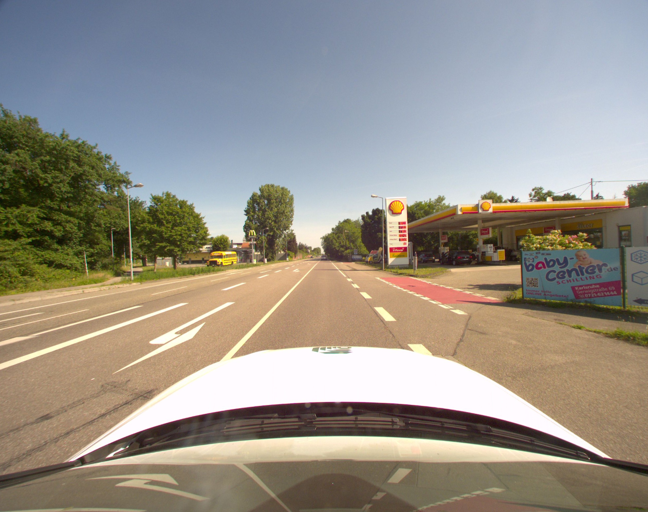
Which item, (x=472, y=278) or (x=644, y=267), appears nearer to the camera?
(x=644, y=267)

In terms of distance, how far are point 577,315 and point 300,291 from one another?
27.5ft

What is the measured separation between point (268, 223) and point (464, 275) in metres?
66.1

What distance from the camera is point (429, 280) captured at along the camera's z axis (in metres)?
14.2

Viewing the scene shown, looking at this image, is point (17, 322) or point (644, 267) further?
point (17, 322)

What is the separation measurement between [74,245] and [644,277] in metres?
37.5

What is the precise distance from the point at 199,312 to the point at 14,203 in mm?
25754

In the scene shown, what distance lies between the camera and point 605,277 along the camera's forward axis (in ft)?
20.0

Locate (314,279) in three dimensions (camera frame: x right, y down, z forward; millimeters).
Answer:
(-907, 1554, 15236)

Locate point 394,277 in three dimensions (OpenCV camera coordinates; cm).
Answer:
(443, 149, 1632)

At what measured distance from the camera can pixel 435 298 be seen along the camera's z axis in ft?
26.9

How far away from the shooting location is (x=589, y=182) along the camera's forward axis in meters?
33.6

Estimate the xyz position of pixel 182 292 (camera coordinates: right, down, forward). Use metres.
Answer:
(-6.54, 1.70, 10.87)

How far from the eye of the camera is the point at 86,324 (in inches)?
223

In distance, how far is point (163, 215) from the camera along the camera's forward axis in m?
27.4

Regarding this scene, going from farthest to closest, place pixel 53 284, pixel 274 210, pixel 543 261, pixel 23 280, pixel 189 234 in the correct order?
pixel 274 210 → pixel 189 234 → pixel 53 284 → pixel 23 280 → pixel 543 261

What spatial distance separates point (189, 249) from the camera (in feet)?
94.9

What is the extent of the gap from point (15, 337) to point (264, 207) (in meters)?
75.0

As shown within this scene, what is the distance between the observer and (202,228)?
1297 inches

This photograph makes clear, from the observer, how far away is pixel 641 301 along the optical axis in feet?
18.5

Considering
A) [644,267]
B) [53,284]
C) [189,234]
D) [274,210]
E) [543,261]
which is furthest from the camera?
[274,210]

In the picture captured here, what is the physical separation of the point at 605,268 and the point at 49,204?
40.0 m
